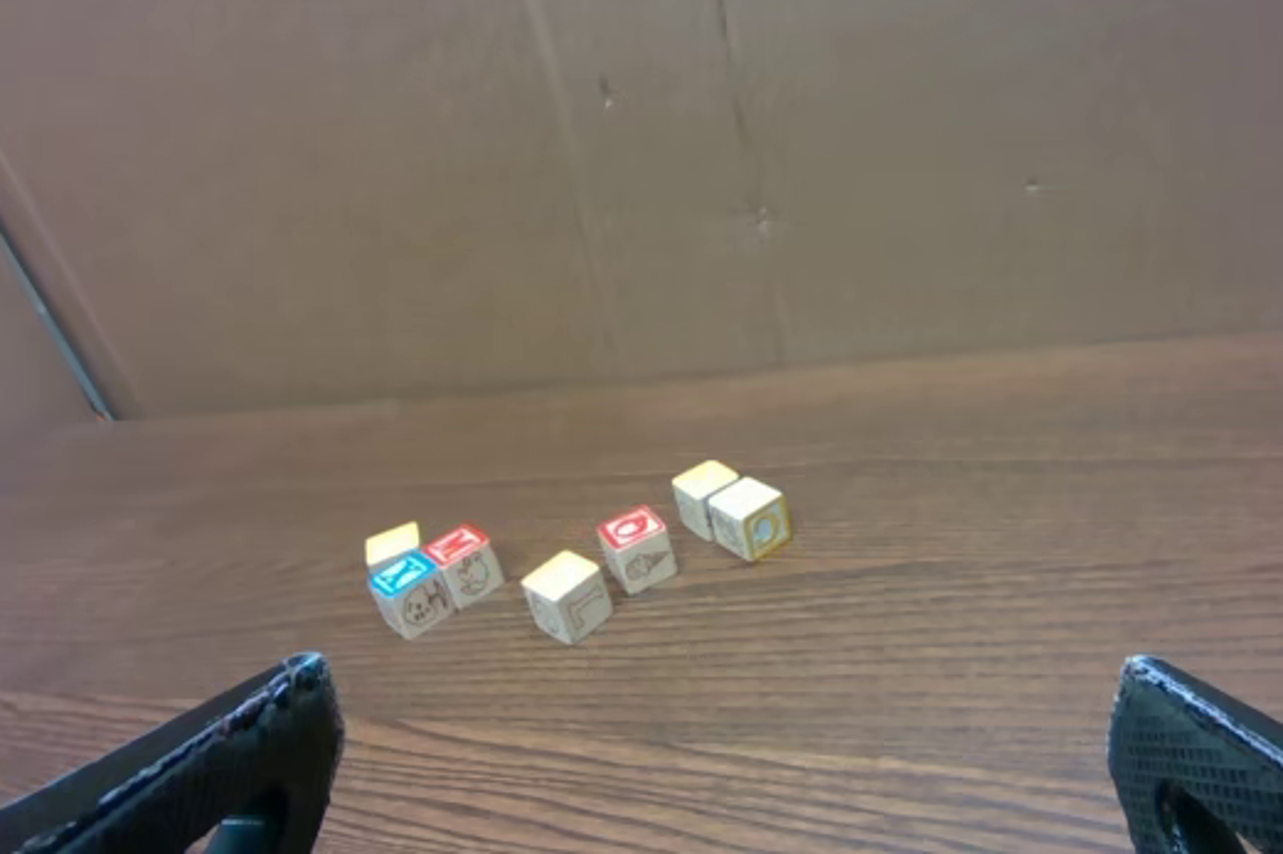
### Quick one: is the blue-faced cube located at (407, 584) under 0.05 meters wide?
yes

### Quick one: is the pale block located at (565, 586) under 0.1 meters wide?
yes

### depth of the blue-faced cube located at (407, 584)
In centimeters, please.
Maybe 42 centimeters.

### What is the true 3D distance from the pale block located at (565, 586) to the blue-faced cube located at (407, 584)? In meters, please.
About 0.09 meters, straight-line.

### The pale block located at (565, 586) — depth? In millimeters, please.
Looks like 388 millimeters.

